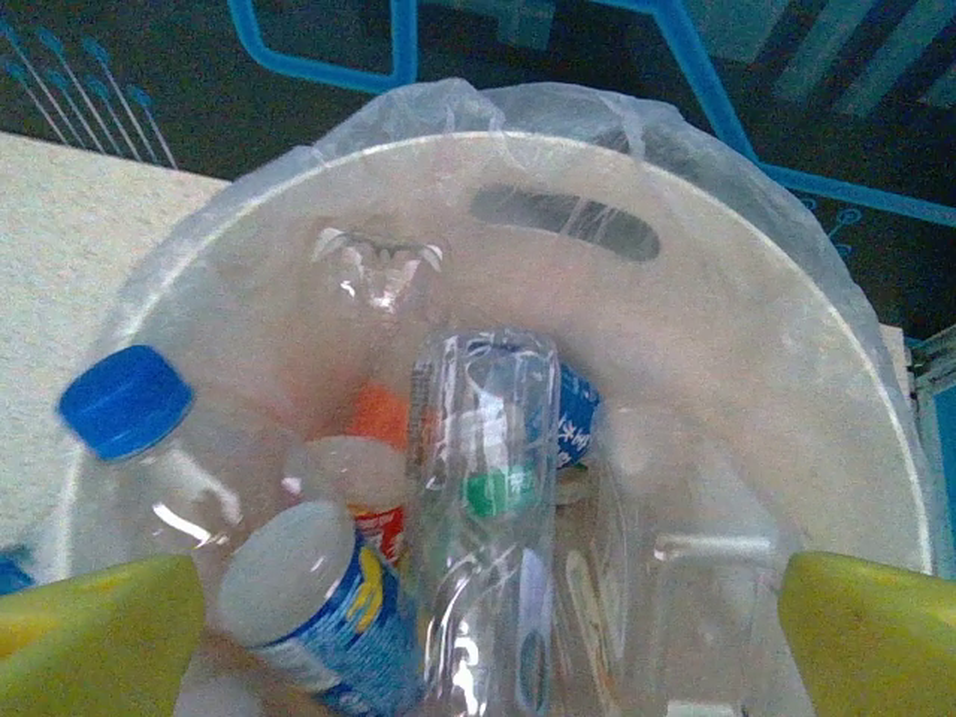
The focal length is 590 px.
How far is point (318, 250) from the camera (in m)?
0.226
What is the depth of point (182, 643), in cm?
8.8
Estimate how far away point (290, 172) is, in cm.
21.1
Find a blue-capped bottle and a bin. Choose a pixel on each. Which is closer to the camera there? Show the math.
Blue-capped bottle: at (127, 401), depth: about 15.0 cm
Bin: at (747, 336), depth: about 24.9 cm
Compare the depths: 15.0 < 24.9
Closer: blue-capped bottle
